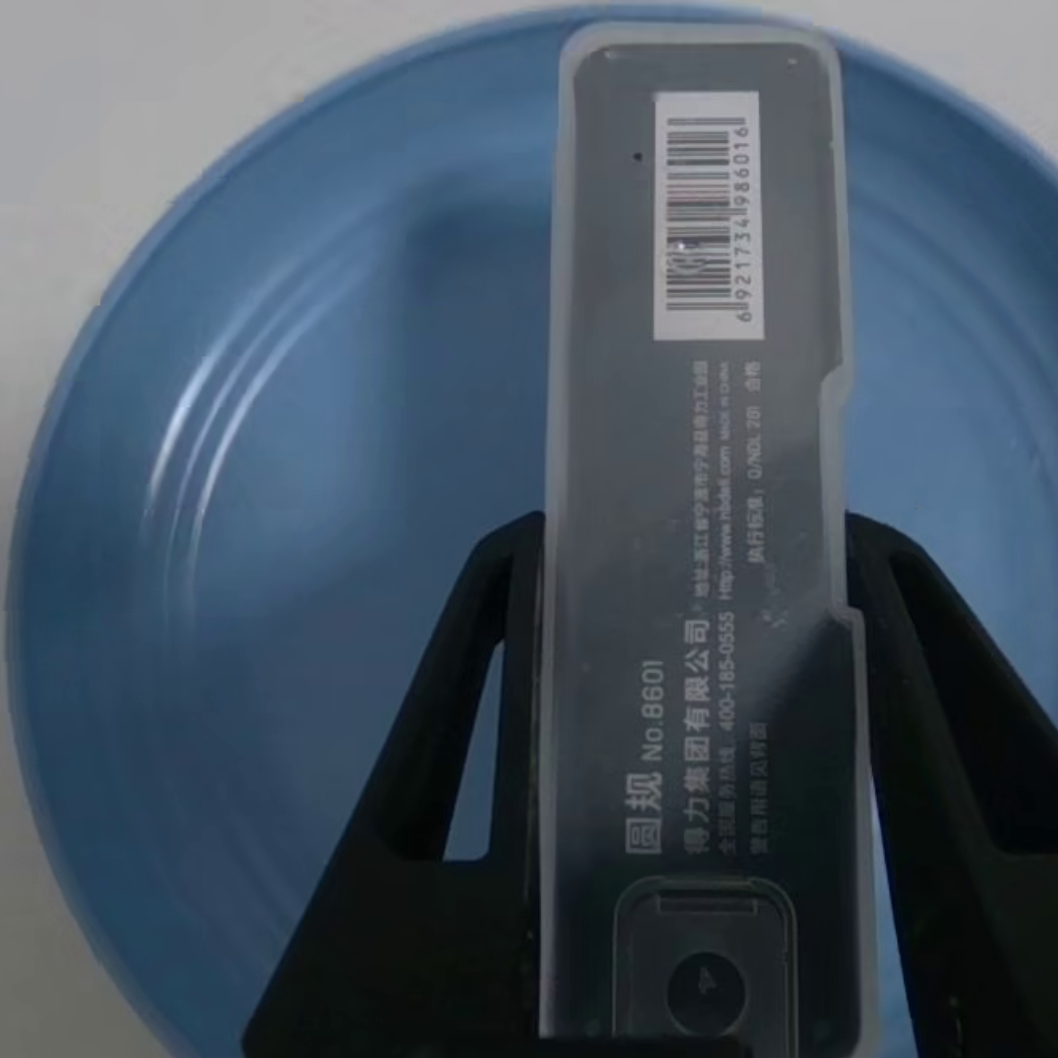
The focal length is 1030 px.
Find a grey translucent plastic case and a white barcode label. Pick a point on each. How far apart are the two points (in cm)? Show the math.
Grey translucent plastic case: at (700, 527), depth: about 11.1 cm
White barcode label: at (707, 215), depth: about 11.6 cm
Difference in the image plane: about 3.6 cm
Depth difference = 11.6 - 11.1 = 0.5 cm
Straight-line distance = sqrt(difference in the image plane^2 + depth difference^2) = sqrt(3.6^2 + 0.5^2) = 3.6 cm
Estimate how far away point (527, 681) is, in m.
0.100
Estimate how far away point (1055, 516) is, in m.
0.178
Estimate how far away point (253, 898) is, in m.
0.176
